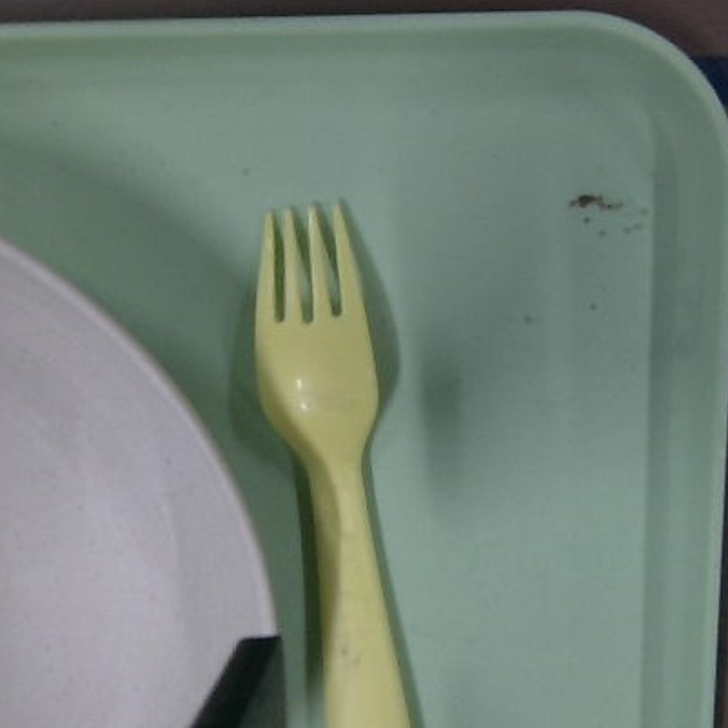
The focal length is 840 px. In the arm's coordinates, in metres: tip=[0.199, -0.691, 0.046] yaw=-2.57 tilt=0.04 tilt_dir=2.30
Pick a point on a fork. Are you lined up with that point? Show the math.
Fork: pixel (314, 354)
Where the gripper would land: (517, 573)
Error right in the picture ≈ -0.044 m
Error up in the picture ≈ 0.056 m
Picture right, in the arm's axes = (cos(yaw), sin(yaw)) = (cos(-2.57), sin(-2.57)) = (-0.841, -0.541)
Picture up, in the arm's axes = (-sin(yaw), cos(yaw)) = (0.541, -0.841)
Move = error right × picture right + error up × picture up = -0.044 × (-0.841, -0.541) + 0.056 × (0.541, -0.841) = (0.067, -0.023) m
New position = tip + move = (0.199, -0.691) + (0.067, -0.023) = (0.266, -0.714) m
Length of the move = √(0.067² + (-0.023)²) = 0.071 m
Lined up (within 0.02 m)? 0.071 ≥ 0.02, so no
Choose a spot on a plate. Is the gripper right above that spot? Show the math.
Plate: pixel (73, 578)
Where the gripper would land: (517, 573)
Error right in the picture ≈ -0.105 m
Error up in the picture ≈ 0.002 m
Picture right, in the arm's axes = (cos(yaw), sin(yaw)) = (cos(-2.57), sin(-2.57)) = (-0.841, -0.541)
Picture up, in the arm's axes = (-sin(yaw), cos(yaw)) = (0.541, -0.841)
Move = error right × picture right + error up × picture up = -0.105 × (-0.841, -0.541) + 0.002 × (0.541, -0.841) = (0.089, 0.055) m
New position = tip + move = (0.199, -0.691) + (0.089, 0.055) = (0.288, -0.636) m
Length of the move = √(0.089² + 0.055²) = 0.105 m
Lined up (within 0.02 m)? 0.105 ≥ 0.02, so no
